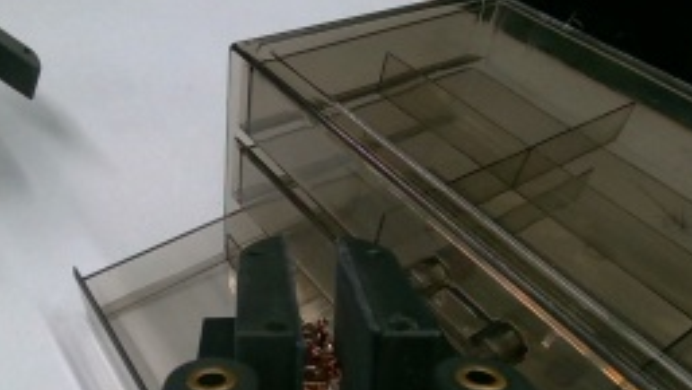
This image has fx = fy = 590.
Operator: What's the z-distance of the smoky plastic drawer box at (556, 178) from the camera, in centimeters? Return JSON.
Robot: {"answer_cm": 23.5}
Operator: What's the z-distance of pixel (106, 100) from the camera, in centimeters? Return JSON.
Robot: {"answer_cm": 34.6}
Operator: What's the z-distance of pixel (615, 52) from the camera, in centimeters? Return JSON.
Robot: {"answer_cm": 24.6}
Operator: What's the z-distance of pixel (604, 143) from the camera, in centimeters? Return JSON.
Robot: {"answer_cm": 24.8}
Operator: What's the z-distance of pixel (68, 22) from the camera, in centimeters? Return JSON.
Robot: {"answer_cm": 41.1}
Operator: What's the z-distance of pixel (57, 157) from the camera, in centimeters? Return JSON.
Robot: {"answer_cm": 29.9}
